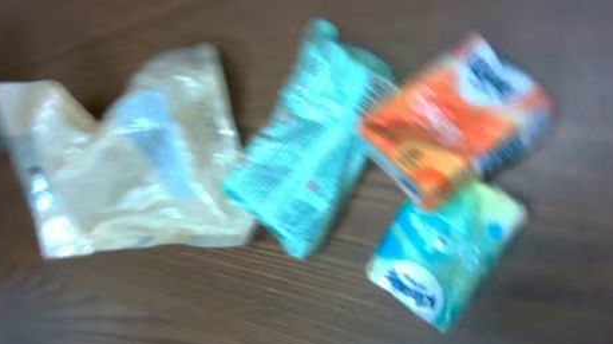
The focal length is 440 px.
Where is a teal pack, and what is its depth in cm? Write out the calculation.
Position in the image: (292, 185)
Edge pixels: (267, 227), (361, 49)
Span in the image = sqrt((361 - 267)**2 + (227 - 49)**2) = 201 px
Physical span ~ 11.2 cm
Distance from the camera = focal length * physical span / span in the image = 440 * 11.2 / 201 = 24.5 cm
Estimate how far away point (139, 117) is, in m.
0.269
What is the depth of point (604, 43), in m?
0.196
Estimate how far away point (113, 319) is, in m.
0.392
